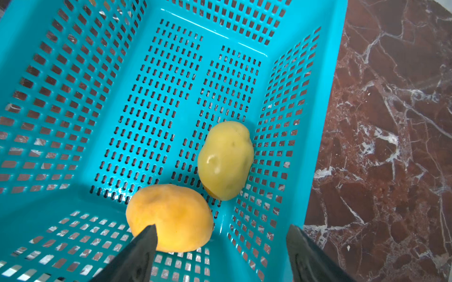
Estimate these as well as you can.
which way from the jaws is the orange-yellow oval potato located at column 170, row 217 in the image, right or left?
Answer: Left.
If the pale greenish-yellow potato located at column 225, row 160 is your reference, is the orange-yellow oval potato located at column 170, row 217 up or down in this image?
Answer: Down.
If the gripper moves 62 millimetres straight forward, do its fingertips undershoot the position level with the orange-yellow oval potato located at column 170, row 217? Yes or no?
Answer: No.
